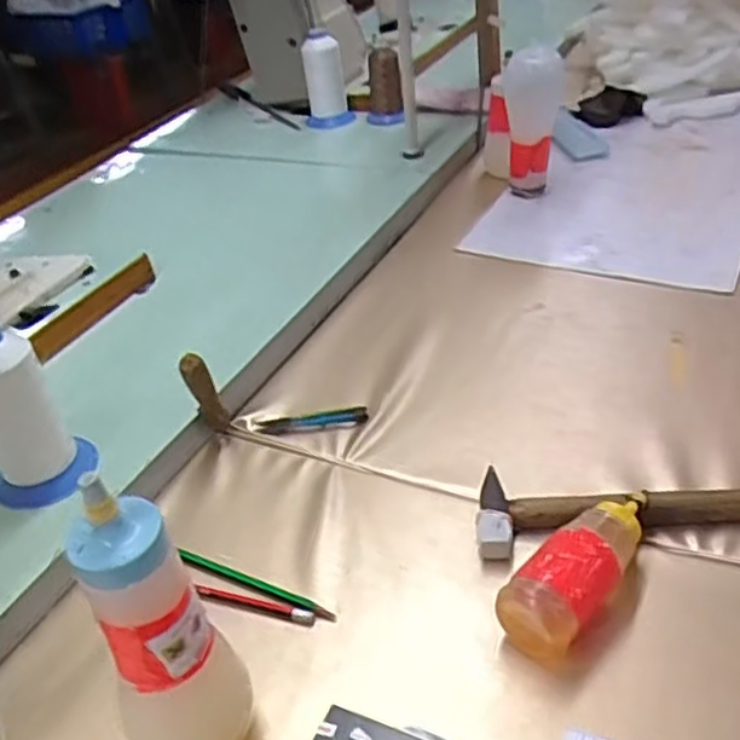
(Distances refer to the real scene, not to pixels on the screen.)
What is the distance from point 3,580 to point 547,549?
370mm

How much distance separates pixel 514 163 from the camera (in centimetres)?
98.9

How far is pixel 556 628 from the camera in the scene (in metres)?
0.466

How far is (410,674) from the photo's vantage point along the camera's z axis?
0.484 m

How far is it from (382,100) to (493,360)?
59.9 cm

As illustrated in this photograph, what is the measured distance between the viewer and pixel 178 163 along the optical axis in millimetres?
1157

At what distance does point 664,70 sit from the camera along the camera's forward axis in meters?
1.237

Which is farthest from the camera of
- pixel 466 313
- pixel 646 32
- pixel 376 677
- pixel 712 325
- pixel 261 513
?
pixel 646 32

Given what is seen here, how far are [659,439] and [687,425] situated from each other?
35 millimetres

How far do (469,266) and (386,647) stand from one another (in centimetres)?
51.7

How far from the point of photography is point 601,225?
917 millimetres

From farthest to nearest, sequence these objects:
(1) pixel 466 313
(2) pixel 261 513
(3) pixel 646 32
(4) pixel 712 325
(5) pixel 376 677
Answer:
(3) pixel 646 32
(1) pixel 466 313
(4) pixel 712 325
(2) pixel 261 513
(5) pixel 376 677

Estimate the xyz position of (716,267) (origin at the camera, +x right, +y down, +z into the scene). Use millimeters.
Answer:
(367, -108, 834)

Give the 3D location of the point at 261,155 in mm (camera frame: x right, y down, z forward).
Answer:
(-156, -309, 1134)

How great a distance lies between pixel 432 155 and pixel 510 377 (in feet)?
1.932

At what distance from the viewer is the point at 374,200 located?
3.620ft

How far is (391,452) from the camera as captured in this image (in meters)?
0.657

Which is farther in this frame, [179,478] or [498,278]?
[498,278]

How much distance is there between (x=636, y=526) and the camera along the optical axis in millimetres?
516

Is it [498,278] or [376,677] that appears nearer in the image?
[376,677]

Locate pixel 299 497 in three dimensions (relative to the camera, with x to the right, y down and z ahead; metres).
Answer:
(-0.056, 0.100, 0.619)

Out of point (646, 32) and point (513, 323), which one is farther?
point (646, 32)

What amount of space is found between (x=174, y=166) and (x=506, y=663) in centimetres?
90.6
